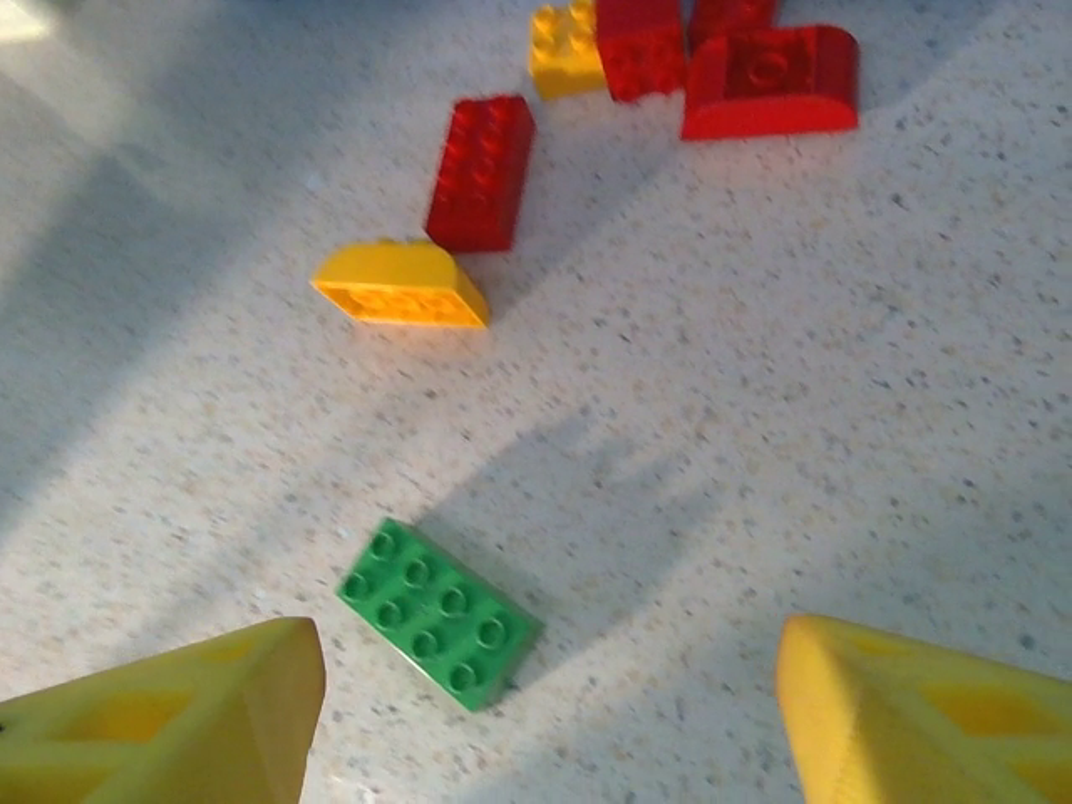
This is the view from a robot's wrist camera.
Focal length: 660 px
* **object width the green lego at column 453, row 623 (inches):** 1.2
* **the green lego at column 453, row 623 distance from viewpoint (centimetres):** 20.5
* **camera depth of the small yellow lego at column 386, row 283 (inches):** 9.5
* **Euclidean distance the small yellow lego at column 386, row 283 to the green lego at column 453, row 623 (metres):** 0.122
